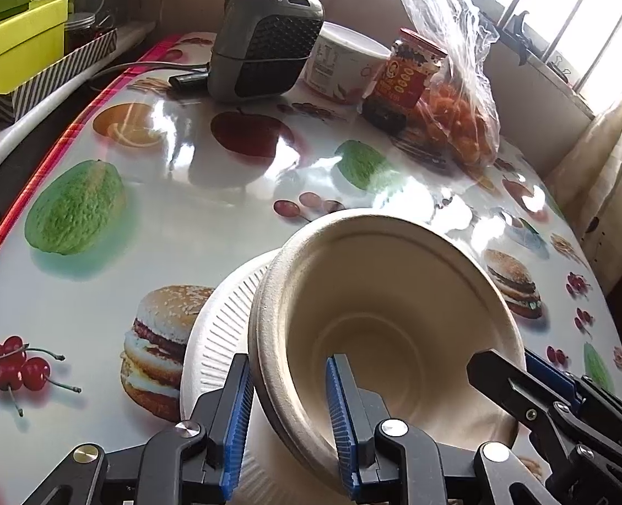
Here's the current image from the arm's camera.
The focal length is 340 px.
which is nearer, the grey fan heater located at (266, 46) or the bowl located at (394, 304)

The bowl

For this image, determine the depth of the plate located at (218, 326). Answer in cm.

16.4cm

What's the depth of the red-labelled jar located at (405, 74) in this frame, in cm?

35.9cm

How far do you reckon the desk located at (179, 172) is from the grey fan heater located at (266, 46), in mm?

153mm

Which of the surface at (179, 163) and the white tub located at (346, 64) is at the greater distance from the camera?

The white tub located at (346, 64)

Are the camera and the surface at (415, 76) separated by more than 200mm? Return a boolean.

True

